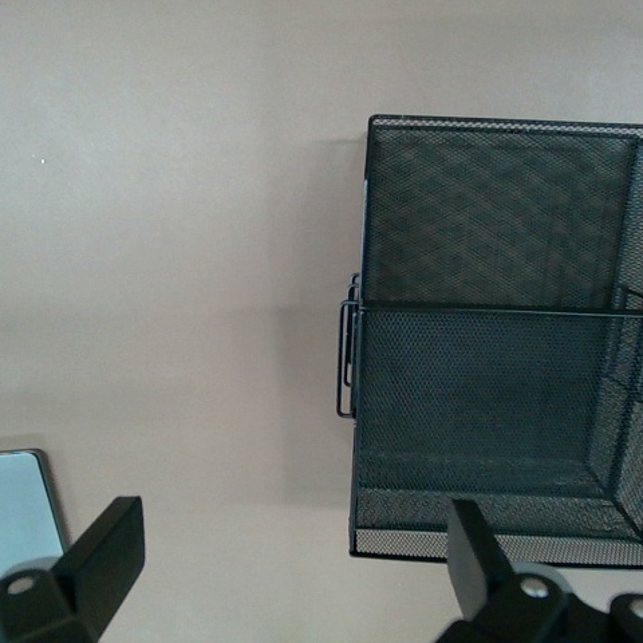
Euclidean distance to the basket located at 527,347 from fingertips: 40 cm
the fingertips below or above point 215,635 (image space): above
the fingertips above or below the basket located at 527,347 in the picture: below
